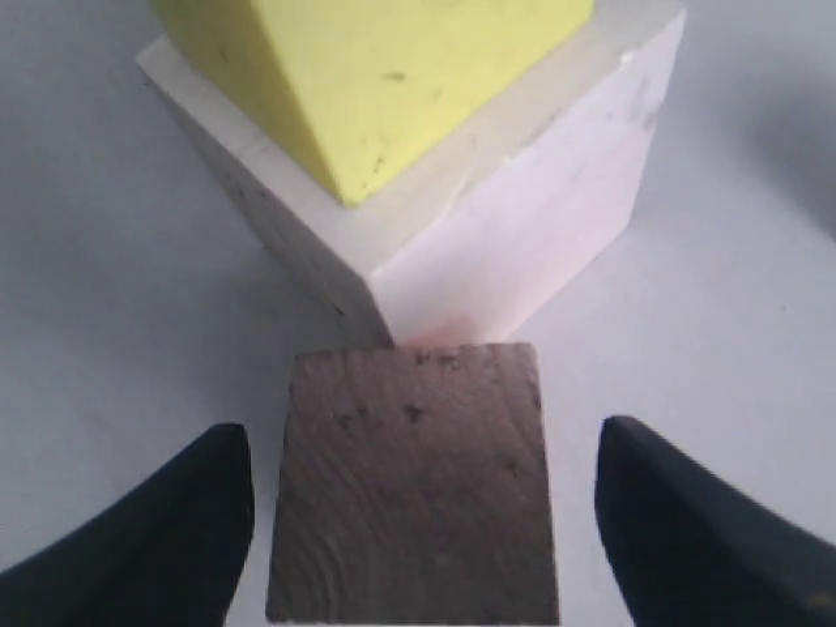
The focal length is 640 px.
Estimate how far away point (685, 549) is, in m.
0.09
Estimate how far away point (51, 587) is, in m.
0.07
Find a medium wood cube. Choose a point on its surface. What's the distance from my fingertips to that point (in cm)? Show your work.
Where the fingertips would meet: at (424, 470), depth ≈ 12.0 cm
Medium wood cube: at (414, 485), depth ≈ 11.6 cm
Forward = object depth − fingertip depth = 11.6 − 12.0 = -0.4 cm
Right of the fingertips ≈ -0.2 cm
Down from the fingertips ≈ 0.2 cm
Total distance = √(forward² + right² + down²) = √((-0.4)² + (-0.2)² + 0.2²) = 0.5 cm
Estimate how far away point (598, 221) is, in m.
0.17
